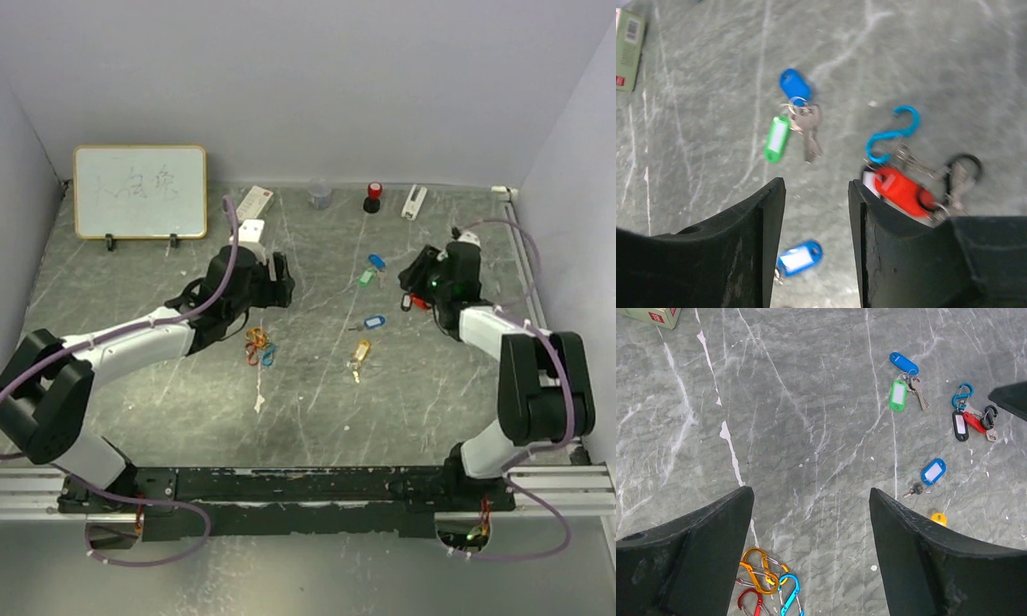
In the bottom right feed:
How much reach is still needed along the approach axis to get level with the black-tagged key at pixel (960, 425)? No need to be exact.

8in.

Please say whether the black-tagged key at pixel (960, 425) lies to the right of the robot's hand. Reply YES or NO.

YES.

